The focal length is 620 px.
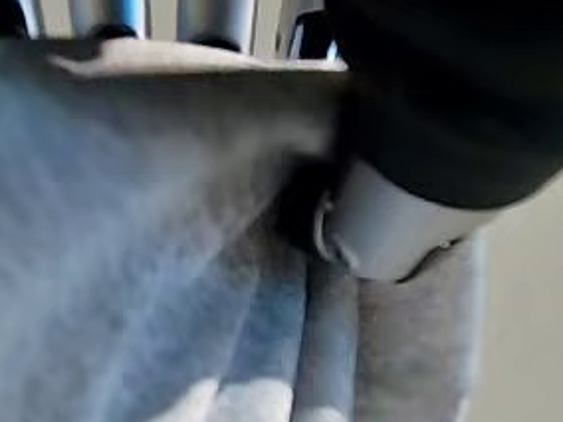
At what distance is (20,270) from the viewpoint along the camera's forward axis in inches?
4.58

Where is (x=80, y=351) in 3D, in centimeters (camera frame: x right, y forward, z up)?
(-4.2, 12.4, -2.9)

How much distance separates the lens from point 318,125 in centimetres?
13.2

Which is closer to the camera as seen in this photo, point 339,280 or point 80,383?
point 80,383

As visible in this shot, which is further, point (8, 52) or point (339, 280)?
point (339, 280)

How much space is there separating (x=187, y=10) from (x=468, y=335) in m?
0.11

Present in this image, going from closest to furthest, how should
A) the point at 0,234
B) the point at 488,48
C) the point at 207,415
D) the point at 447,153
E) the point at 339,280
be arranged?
the point at 488,48, the point at 447,153, the point at 0,234, the point at 207,415, the point at 339,280

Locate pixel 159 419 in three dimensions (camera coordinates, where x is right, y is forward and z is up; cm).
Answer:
(-2.7, 13.3, -4.5)

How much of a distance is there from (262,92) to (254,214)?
29 mm

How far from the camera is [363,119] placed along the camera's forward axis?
106mm

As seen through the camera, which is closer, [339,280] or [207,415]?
[207,415]

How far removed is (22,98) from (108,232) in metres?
0.03

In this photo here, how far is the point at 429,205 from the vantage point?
0.11 meters

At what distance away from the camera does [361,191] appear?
121 millimetres

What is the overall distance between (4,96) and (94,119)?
0.060 feet

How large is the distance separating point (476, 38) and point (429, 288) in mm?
105

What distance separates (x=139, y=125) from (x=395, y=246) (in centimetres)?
5.8

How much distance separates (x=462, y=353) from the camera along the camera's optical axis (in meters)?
0.17

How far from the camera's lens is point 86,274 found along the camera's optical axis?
122 mm

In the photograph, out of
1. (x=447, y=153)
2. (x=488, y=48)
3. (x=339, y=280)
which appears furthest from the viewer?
(x=339, y=280)

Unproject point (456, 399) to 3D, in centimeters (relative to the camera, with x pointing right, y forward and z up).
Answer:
(4.5, 17.3, -5.0)

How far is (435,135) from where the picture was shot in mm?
90

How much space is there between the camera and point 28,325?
0.387 feet
